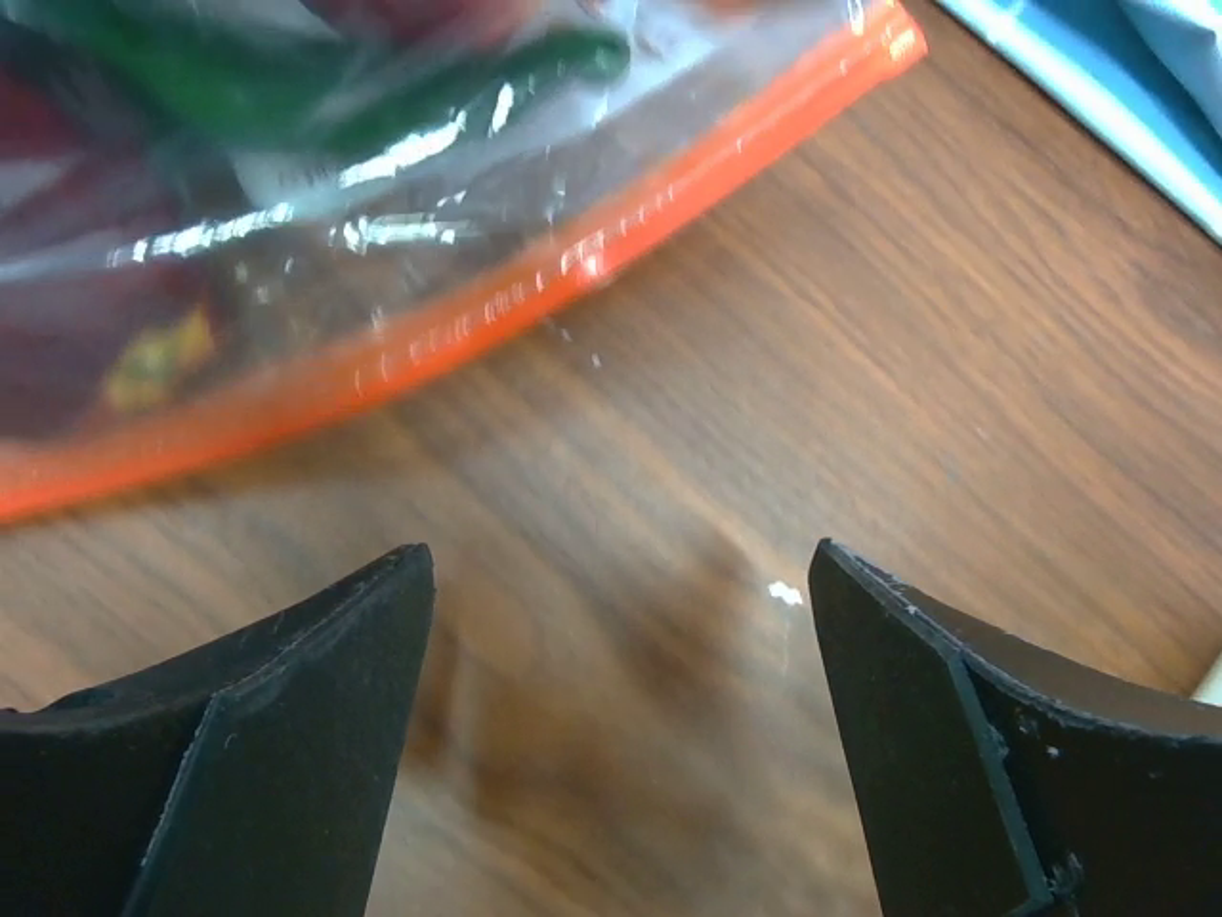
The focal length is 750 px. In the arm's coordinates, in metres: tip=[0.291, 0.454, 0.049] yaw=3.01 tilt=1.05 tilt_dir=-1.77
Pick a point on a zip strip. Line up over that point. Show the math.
Zip strip: pixel (480, 308)
Spot straight below the gripper: (606, 567)
Error right in the image: about -0.031 m
Error up in the image: about 0.058 m
Image right, in the arm's axes = (cos(yaw), sin(yaw)) = (cos(3.01), sin(3.01)) = (-0.991, 0.131)
Image up, in the arm's axes = (-sin(yaw), cos(yaw)) = (-0.131, -0.991)
Move = error right * image right + error up * image up = -0.031 * (-0.991, 0.131) + 0.058 * (-0.131, -0.991) = (0.023, -0.062) m
New position = tip + move = (0.291, 0.454) + (0.023, -0.062) = (0.314, 0.392) m
Length of the move = sqrt(0.023^2 + (-0.062)^2) = 0.066 m
Lined up to begin with (within 0.02 m)? 0.066 >= 0.02, so no
